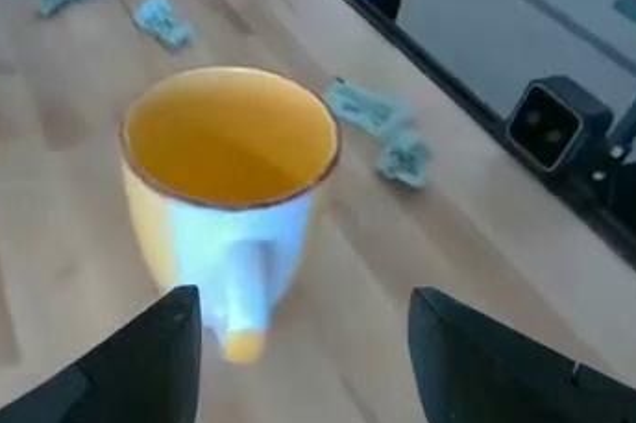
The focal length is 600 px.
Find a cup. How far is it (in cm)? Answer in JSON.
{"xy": [230, 132], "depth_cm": 27.6}
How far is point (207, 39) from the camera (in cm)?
46.2
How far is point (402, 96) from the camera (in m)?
0.428
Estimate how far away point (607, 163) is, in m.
0.346
